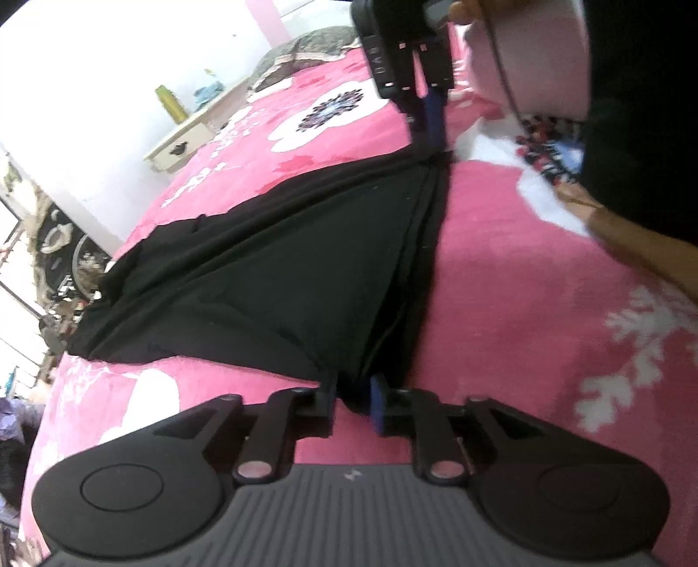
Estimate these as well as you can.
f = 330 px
pixel x=102, y=427 distance from viewpoint = 29 cm
pixel x=490, y=36 distance from viewpoint = 18 cm
pixel x=552, y=137 distance from viewpoint = 23 cm
pixel x=102, y=136 distance from viewpoint = 111 cm
pixel x=353, y=93 distance from viewpoint = 48 cm
pixel x=436, y=118 distance from viewpoint = 24 cm
